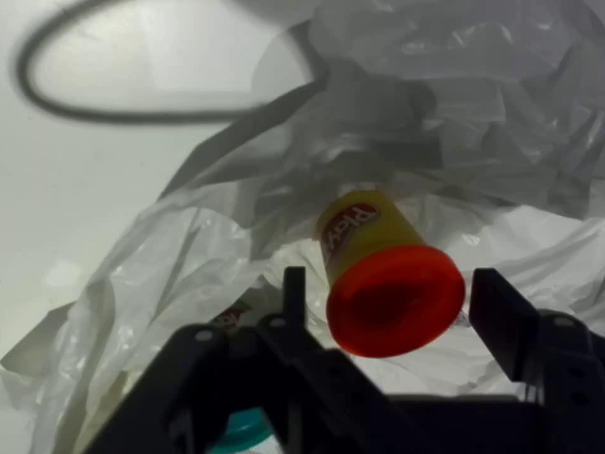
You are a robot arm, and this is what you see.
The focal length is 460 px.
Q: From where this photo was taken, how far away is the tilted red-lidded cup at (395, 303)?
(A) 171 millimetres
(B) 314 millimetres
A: (A) 171 millimetres
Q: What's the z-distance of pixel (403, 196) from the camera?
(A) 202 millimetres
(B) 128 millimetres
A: (A) 202 millimetres
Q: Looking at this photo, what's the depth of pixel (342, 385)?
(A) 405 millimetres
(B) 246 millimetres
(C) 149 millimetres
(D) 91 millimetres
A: (D) 91 millimetres
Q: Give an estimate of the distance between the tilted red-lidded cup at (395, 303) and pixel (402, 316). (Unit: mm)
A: 7 millimetres.
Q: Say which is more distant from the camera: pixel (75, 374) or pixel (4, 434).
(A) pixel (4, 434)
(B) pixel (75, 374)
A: (A) pixel (4, 434)
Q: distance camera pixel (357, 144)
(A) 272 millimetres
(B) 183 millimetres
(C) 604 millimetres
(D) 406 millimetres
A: (B) 183 millimetres
